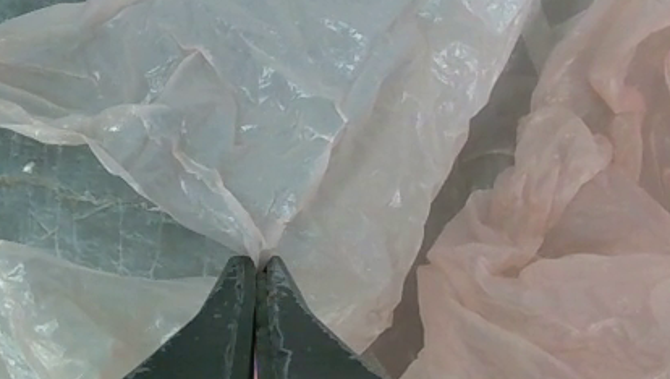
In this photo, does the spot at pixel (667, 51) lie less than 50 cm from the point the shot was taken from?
Yep.
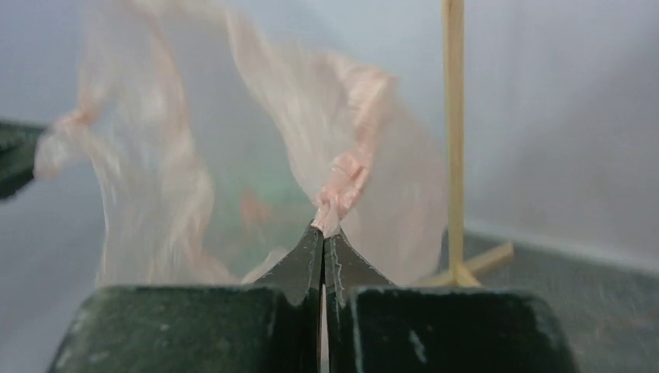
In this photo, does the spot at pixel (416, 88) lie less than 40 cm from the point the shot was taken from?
Nope.
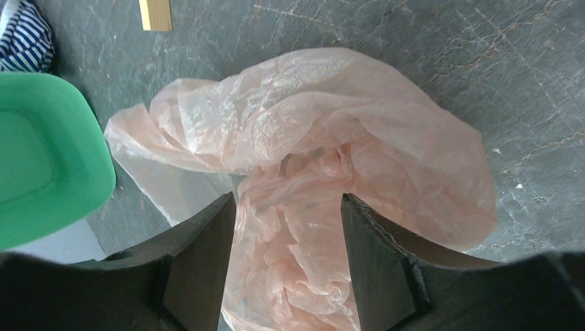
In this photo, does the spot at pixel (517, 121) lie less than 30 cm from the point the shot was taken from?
Yep.
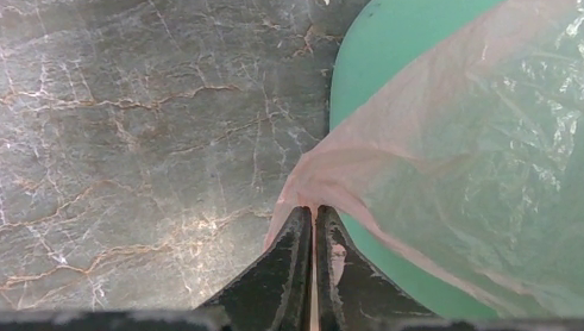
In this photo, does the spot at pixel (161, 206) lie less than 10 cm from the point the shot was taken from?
Nope.
